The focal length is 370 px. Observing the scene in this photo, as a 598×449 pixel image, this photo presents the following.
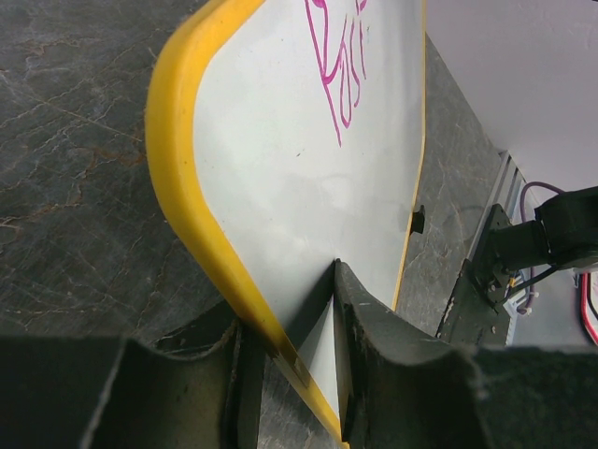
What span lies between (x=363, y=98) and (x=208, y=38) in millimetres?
118

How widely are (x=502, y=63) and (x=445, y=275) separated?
18.02 inches

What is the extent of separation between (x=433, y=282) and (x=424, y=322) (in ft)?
0.172

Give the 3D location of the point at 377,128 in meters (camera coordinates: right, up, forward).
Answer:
(0.041, 0.054, 0.206)

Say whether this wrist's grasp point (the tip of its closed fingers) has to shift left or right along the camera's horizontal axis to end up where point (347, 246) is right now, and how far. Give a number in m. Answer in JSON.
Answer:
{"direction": "right", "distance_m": 0.022}

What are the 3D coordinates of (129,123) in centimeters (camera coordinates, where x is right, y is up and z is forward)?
(-11.6, 6.8, 24.2)

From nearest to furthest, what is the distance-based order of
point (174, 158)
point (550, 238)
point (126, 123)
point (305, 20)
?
point (174, 158)
point (305, 20)
point (126, 123)
point (550, 238)

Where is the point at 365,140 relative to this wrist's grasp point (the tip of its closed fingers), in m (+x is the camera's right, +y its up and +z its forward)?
(0.033, 0.062, 0.035)

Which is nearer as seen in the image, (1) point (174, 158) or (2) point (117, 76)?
(1) point (174, 158)

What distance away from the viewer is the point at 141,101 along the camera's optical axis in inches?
9.93

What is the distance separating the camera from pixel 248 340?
0.077 m

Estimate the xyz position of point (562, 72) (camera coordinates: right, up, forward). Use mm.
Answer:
(445, 263, 624)

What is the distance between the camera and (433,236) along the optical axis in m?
0.447

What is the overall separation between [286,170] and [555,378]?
82mm

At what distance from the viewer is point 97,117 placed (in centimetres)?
22.9

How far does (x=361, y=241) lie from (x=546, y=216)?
382 millimetres

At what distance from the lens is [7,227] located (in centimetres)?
18.3

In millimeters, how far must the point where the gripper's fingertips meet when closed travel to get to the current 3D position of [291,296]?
37

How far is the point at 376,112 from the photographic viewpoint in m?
0.198

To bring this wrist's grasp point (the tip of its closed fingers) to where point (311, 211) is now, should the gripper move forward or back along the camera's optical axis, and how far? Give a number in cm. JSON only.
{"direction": "back", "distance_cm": 2.5}

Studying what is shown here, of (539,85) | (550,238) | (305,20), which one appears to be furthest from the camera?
(539,85)

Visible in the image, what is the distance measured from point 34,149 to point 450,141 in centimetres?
54.1

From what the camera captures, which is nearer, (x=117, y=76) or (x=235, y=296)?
(x=235, y=296)

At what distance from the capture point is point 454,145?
1.895ft

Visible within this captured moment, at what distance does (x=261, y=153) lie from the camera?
9.0cm

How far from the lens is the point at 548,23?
60.0cm

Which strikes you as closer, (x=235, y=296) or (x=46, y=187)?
(x=235, y=296)
